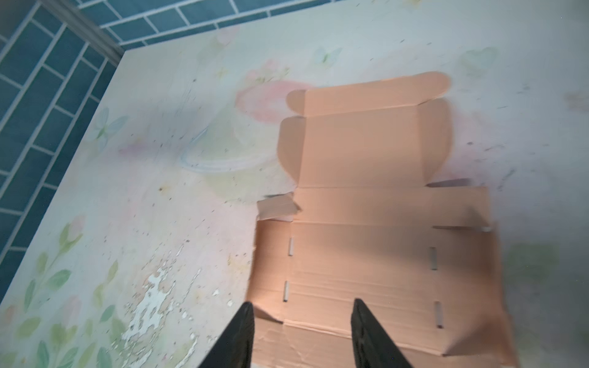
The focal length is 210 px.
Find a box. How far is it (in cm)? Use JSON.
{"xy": [379, 238], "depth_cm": 22.1}
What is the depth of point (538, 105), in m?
0.219
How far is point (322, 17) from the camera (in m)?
0.359
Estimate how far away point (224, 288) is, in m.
0.253
